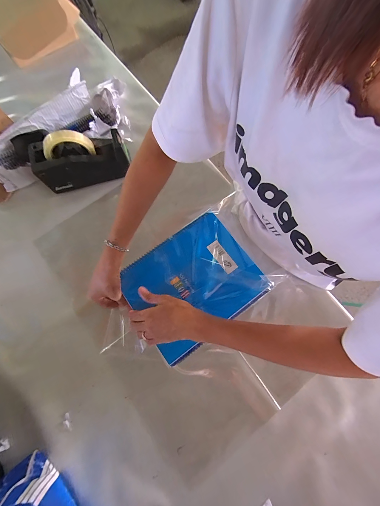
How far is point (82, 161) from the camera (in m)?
0.470
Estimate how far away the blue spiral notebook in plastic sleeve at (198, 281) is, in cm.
43.7
